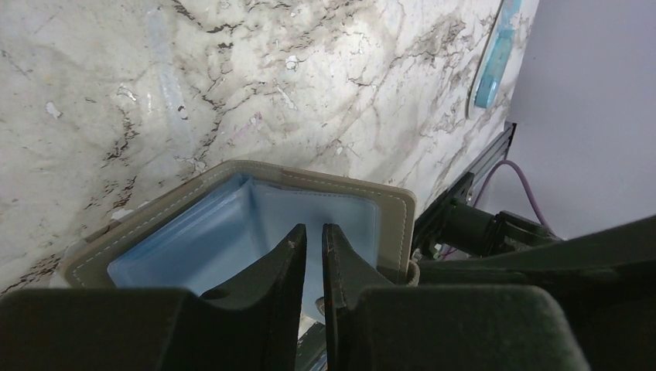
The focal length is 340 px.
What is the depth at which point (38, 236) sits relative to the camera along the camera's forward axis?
10.6 centimetres

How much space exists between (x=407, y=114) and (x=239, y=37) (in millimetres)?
179

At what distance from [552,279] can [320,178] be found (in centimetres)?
12.0

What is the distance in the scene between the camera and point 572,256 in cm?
15.8

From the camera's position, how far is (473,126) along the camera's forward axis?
1.497 feet

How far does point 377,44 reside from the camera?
215 millimetres

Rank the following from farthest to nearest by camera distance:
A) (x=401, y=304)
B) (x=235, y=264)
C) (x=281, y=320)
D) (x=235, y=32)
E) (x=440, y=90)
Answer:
(x=440, y=90) → (x=235, y=264) → (x=235, y=32) → (x=281, y=320) → (x=401, y=304)

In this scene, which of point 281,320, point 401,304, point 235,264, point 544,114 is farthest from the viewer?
point 544,114

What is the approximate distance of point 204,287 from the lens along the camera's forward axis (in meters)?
0.157

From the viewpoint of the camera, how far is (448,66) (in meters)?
0.318

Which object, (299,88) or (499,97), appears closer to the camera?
(299,88)

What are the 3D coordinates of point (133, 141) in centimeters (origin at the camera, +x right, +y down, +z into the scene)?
(-7.1, -1.7, 11.9)

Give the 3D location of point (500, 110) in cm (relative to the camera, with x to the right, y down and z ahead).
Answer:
(27.8, -13.1, 54.8)

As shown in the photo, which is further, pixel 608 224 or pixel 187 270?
pixel 608 224

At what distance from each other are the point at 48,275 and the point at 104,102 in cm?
6.2

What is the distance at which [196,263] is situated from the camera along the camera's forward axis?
0.151 m

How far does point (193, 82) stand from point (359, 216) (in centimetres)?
8.6

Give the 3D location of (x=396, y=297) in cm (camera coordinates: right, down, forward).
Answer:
(0.7, 1.1, 3.3)

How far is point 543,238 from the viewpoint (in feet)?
1.246

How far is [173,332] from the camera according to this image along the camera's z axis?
32 mm

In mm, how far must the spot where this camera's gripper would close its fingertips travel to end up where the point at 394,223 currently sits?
35

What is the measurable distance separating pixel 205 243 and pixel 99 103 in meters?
0.071

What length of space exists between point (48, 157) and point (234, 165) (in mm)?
70

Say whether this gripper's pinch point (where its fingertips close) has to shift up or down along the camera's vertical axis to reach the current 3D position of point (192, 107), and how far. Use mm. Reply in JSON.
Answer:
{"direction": "up", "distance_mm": 51}

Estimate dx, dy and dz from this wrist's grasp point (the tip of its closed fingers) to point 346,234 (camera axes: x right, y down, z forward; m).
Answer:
(0.014, 0.002, 0.002)

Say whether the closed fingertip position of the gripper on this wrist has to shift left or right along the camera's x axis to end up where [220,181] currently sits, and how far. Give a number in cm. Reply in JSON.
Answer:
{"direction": "left", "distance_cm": 4.4}

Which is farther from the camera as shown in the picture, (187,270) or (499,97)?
(499,97)
